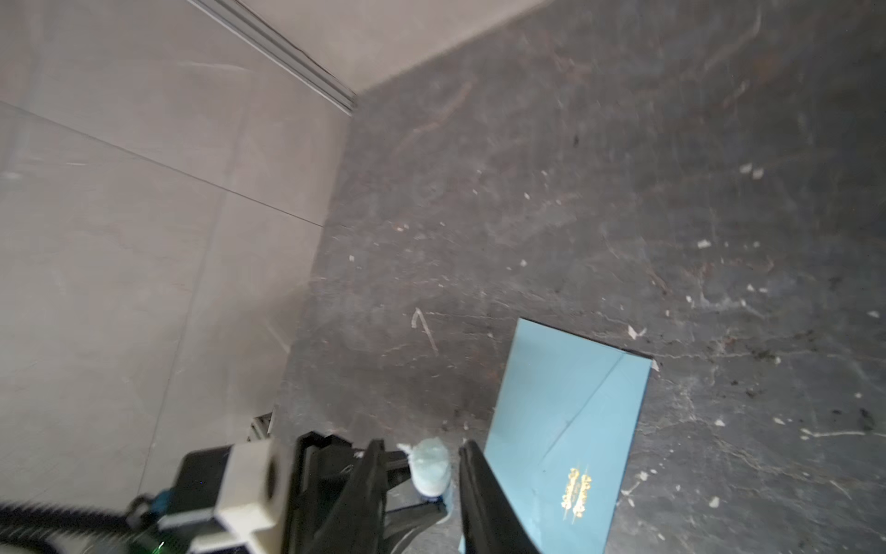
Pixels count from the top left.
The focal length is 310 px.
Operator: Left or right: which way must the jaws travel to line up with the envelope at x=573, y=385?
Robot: Right
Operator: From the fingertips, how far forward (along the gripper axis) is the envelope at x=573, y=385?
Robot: 13.2 cm
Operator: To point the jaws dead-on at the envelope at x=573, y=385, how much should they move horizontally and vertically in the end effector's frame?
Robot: 12.9 cm right, then 10.6 cm down
